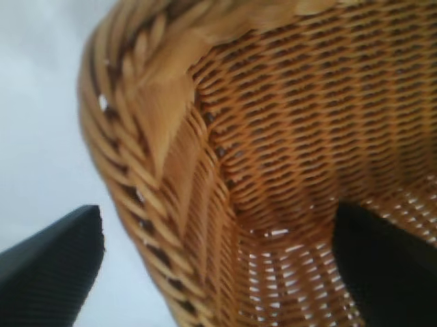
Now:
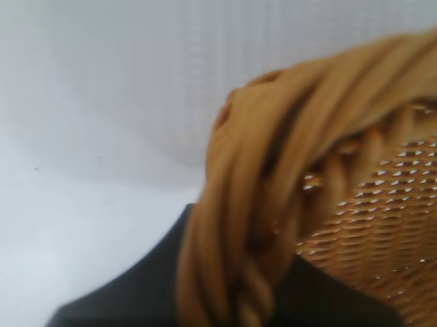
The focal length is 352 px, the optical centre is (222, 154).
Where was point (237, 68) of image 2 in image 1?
out of view
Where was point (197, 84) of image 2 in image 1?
out of view
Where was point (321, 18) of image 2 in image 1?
out of view
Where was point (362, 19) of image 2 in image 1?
out of view
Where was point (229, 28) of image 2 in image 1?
out of view
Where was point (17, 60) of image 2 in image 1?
out of view
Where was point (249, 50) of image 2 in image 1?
out of view
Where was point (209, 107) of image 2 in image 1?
out of view
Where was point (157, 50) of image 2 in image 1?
out of view
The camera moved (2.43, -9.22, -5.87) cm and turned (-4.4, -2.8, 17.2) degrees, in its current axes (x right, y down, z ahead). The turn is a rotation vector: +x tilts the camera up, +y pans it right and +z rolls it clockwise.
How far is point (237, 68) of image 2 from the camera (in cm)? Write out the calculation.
Same point in image 1: out of view, so can't triangulate
Depth ≈ 21.7 cm
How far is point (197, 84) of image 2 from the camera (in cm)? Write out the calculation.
Same point in image 1: out of view, so can't triangulate
Depth ≈ 21.3 cm
